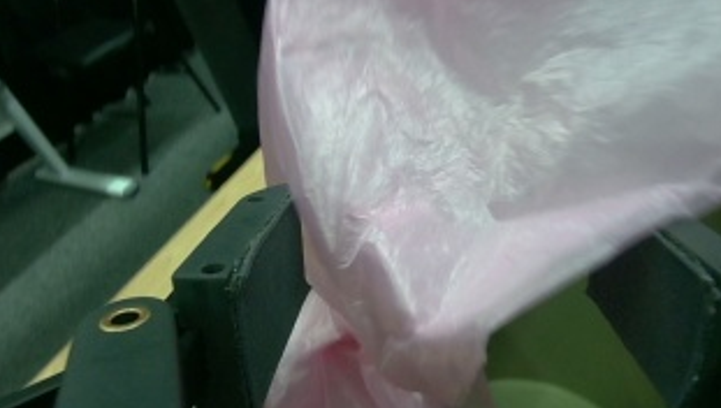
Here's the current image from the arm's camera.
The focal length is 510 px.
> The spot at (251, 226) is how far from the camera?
Roughly 91 mm.
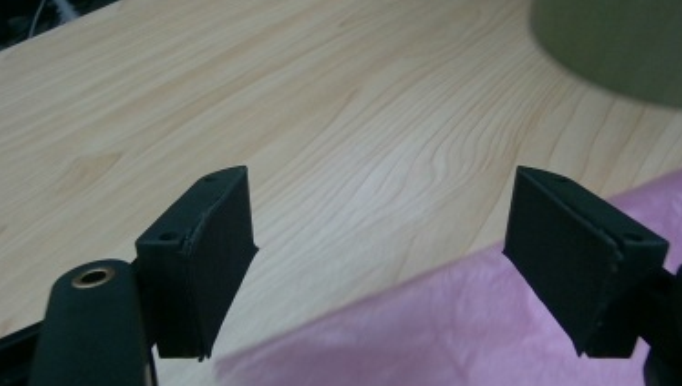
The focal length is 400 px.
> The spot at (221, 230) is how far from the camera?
Roughly 86 mm.
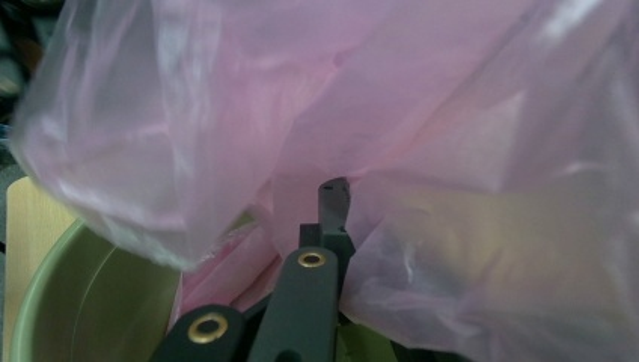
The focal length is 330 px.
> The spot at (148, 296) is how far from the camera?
Roughly 244 mm.
